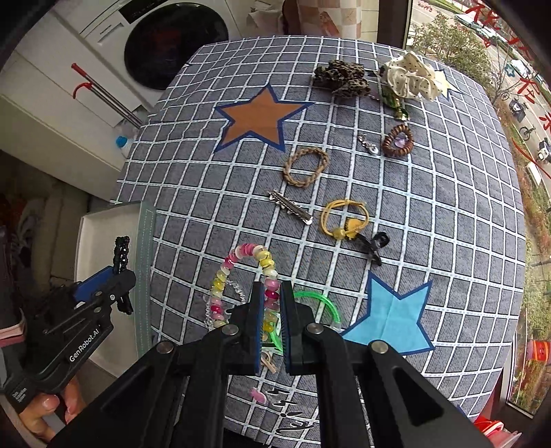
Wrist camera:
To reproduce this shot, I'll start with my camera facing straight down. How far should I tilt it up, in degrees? 19
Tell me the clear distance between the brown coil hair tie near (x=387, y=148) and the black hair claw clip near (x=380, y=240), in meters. 0.11
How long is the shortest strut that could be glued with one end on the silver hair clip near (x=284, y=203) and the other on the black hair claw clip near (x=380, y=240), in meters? 0.05
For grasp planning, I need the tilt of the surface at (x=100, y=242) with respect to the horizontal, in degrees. 1
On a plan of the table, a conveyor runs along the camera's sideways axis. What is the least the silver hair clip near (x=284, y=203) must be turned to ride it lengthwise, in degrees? 40
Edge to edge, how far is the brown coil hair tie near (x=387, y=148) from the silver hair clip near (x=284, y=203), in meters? 0.13
